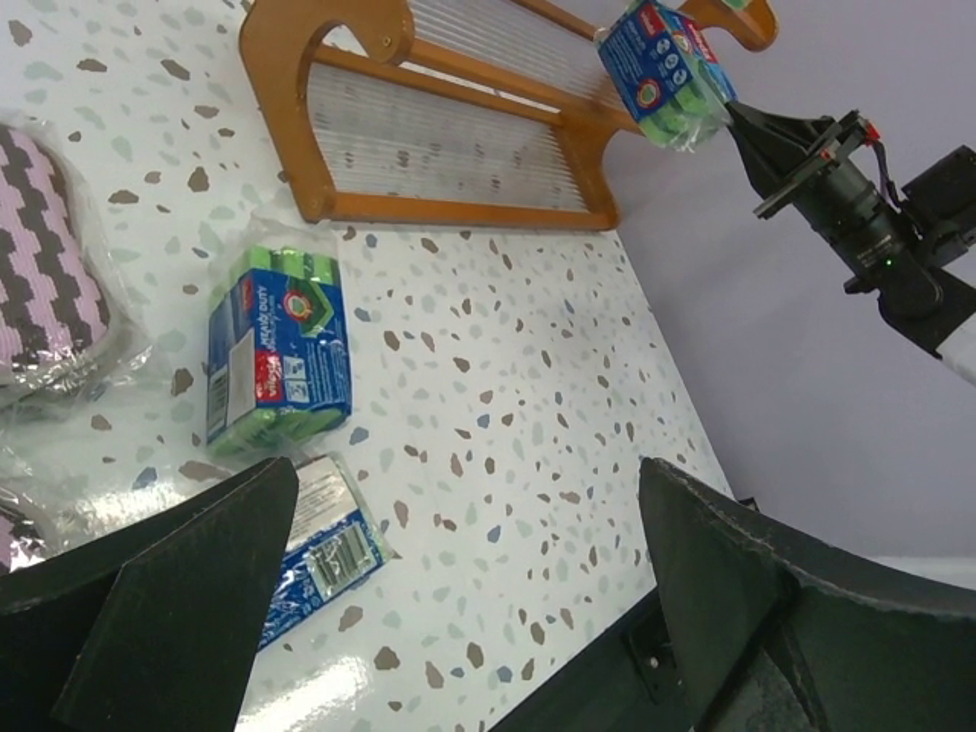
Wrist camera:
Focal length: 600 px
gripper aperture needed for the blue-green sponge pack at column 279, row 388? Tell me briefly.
Around 3.6 in, I'd say.

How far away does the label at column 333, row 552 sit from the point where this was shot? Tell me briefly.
The depth is 13.0 in.

